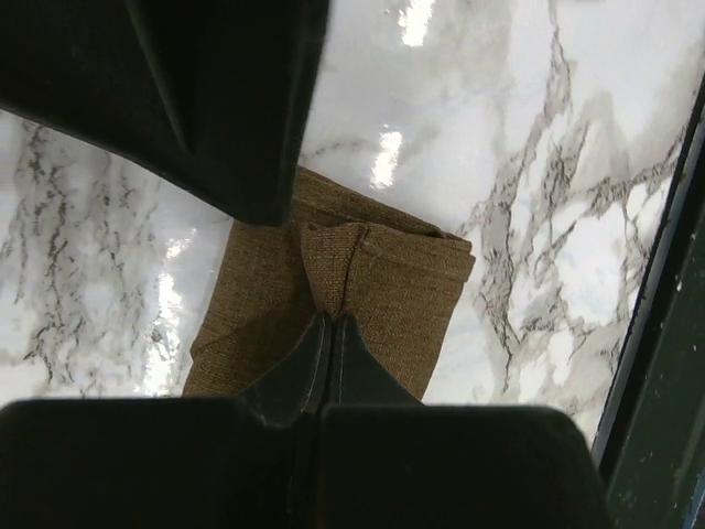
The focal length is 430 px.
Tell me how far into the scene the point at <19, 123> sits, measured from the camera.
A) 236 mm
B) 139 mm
B
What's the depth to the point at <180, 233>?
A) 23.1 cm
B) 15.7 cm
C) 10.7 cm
B
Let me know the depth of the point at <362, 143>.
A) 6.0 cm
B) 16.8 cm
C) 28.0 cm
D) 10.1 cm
B
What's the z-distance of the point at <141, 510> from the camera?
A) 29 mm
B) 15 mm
A
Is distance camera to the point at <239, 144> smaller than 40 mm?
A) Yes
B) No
B
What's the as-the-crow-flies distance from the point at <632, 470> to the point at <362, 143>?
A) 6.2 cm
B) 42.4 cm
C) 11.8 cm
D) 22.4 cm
D
